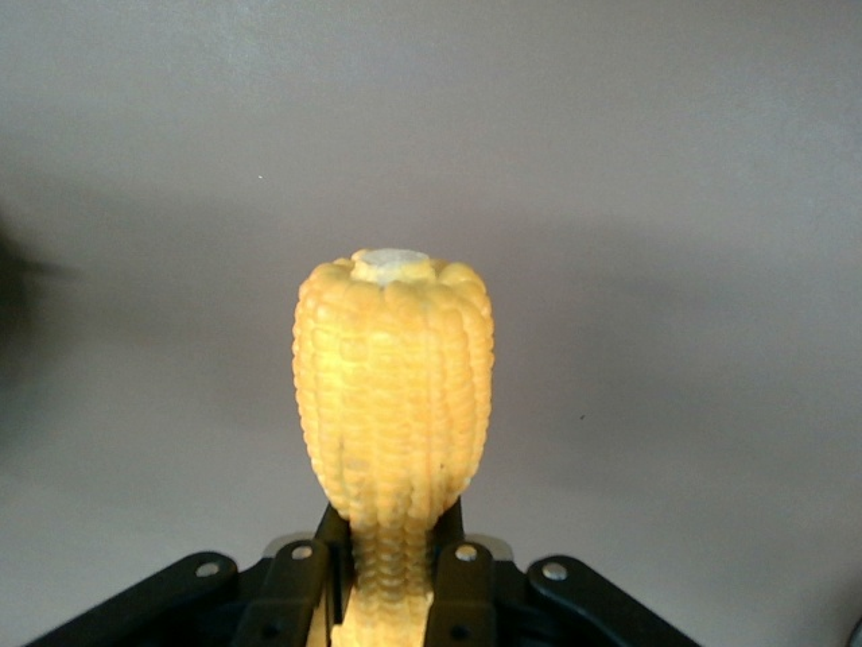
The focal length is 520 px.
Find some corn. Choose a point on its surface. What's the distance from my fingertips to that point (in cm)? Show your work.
Where the fingertips would meet: at (400, 515), depth ~ 16.4 cm
Corn: at (393, 329), depth ~ 11.1 cm
Ahead = object depth - fingertip depth = 11.1 - 16.4 = -5.3 cm
Right of the fingertips ~ 0.2 cm
Down from the fingertips ~ -5.9 cm
Straight-line distance = sqrt(ahead**2 + right**2 + down**2) = sqrt((-5.3)**2 + 0.2**2 + (-5.9)**2) = 7.9 cm
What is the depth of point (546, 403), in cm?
37.9
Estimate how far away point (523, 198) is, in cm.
33.0
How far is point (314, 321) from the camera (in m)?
0.12
